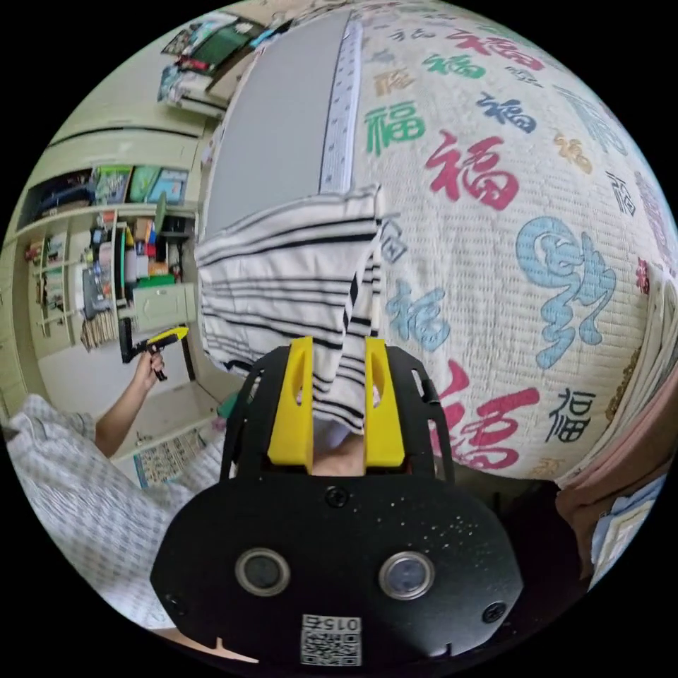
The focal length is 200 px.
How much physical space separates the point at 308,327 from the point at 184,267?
2.38 metres

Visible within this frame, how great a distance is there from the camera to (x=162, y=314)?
1408mm

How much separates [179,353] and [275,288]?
104.73 inches

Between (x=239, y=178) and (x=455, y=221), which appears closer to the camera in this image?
(x=455, y=221)

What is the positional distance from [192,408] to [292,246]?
2.34 meters

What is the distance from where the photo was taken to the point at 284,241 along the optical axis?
281 mm

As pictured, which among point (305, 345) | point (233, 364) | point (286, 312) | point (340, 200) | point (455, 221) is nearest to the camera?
point (305, 345)

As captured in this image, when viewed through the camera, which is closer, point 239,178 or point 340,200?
point 340,200

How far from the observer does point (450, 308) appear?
0.652ft

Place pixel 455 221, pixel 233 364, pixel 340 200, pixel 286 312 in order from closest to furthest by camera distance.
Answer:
pixel 455 221 → pixel 340 200 → pixel 286 312 → pixel 233 364

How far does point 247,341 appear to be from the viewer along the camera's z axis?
0.38m

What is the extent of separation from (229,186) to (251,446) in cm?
55.4

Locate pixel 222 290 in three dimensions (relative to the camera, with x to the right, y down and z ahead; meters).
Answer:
(-0.276, -0.127, 0.407)

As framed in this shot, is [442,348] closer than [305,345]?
No

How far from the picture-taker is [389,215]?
202 millimetres

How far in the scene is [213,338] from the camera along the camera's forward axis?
48.7 centimetres

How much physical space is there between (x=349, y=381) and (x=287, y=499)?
0.816 ft

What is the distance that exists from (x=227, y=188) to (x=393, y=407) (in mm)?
572

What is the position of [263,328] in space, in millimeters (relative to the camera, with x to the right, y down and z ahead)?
(-142, -32, 347)

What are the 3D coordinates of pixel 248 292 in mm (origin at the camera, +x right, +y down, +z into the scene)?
(-178, -102, 351)

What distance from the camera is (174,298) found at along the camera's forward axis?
1.47 meters

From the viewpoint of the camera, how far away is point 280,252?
29.0 cm

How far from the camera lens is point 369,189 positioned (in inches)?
8.05
